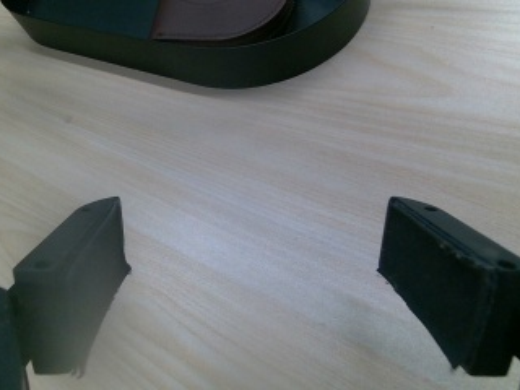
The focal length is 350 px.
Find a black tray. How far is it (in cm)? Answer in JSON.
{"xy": [70, 26], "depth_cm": 23.2}
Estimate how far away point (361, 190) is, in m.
0.16
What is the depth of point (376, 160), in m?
0.17
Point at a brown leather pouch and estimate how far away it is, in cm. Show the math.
Location: (199, 21)
Endpoints: (155, 22), (286, 22)
Apparent span = 286 - 155 = 131 px
Actual span: about 7.8 cm
Depth = focal length * actual span / apparent span = 350 * 7.8 / 131 = 20.8 cm
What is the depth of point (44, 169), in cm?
21.5
